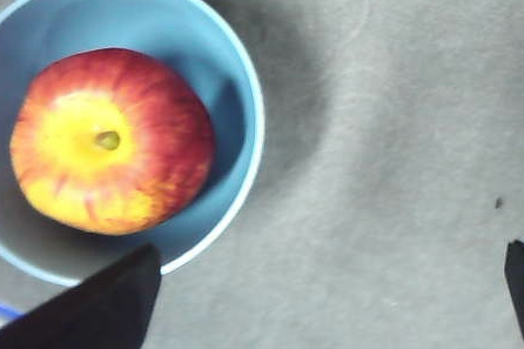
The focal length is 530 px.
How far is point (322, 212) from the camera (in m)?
0.251
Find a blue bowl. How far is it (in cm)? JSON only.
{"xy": [98, 9], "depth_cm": 22.6}
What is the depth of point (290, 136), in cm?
25.5
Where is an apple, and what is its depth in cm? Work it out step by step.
Position in the image: (111, 148)
Opposite edges: (79, 228), (148, 57)
Span in pixels = sqrt((148 - 79)**2 + (228 - 57)**2) = 184 px
Real span ~ 6.8 cm
Distance = focal length * real span / span in pixels = 530 * 6.8 / 184 = 19.6 cm
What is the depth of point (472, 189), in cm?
25.0
